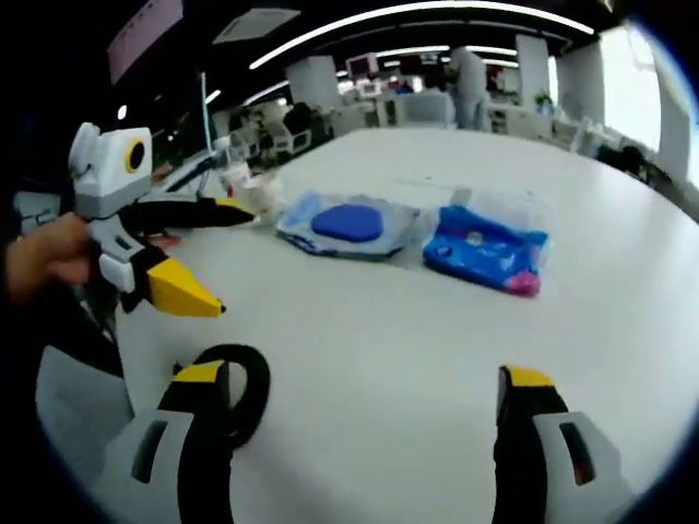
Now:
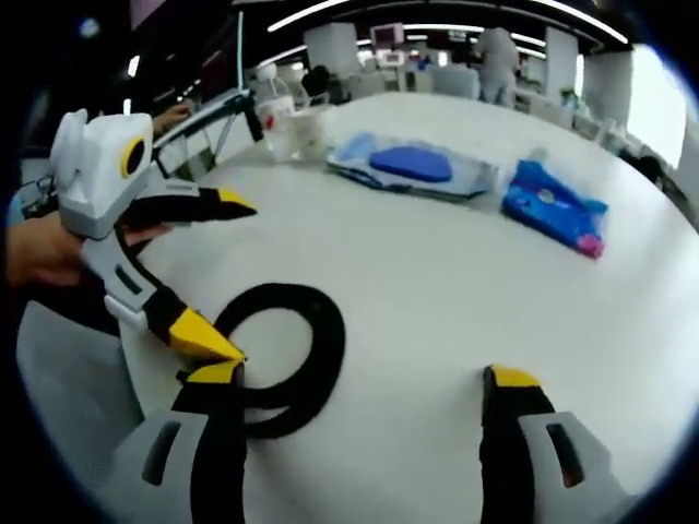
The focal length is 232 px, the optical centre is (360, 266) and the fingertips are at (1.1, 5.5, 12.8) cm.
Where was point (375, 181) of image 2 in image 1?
[311, 247]
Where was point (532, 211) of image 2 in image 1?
[454, 259]
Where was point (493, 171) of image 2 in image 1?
[420, 221]
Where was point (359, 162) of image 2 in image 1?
[303, 226]
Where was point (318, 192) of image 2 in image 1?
[266, 261]
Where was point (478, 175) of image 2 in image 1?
[406, 227]
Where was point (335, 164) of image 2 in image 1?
[282, 230]
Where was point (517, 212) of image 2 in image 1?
[437, 264]
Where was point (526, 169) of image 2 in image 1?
[449, 215]
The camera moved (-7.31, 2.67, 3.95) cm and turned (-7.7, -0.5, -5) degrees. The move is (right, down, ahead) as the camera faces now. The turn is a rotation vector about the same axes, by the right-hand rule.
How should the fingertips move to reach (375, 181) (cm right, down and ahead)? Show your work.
Same point in image 1: (311, 247)
Lens distortion: small
Corrected for the turn = (311, 247) rotated by (7.7, 0.5, 5) degrees = (315, 211)
Shift in x = 315 - 375 = -60 px
Pixels from centre = 315 - 360 = -45 px
Depth = (focal length · move right - pixels from centre · move ahead) / shift = (232 · (-7.31) - (-45) · 3.95) / (-60) = (-1695.92 - (-177.75)) / (-60) = -1518.17 / (-60) = 25.3 cm
Right of the camera ≈ 1.7 cm
Down from the camera ≈ -9.7 cm
From the fingertips = (right, down, depth) - fingertips = (1.7, -9.7, 25.3) - (1.1, 5.5, 12.8) = (0.6, -15.2, 12.5) cm
If I closed now, would that point be between the fingertips? no
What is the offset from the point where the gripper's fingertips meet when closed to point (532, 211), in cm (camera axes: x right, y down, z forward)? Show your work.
Same point in image 1: (454, 259)
Lens distortion: too large to triangulate
Depth ≈ 18.0 cm
Right of the camera ≈ 17.2 cm
Down from the camera ≈ -5.5 cm
From the fingertips = (right, down, depth) - fingertips = (17.2, -5.5, 18.0) - (1.1, 5.5, 12.8) = (16.1, -11.0, 5.2) cm
If I closed now, would that point be between the fingertips? no
